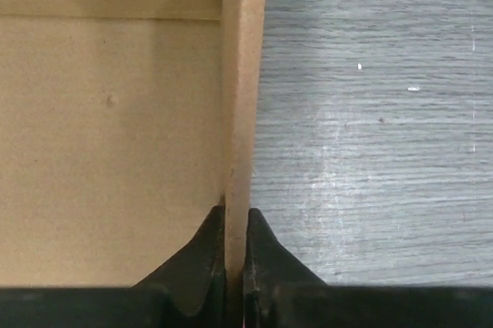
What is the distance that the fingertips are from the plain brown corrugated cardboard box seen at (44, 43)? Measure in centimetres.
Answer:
~8.3 cm
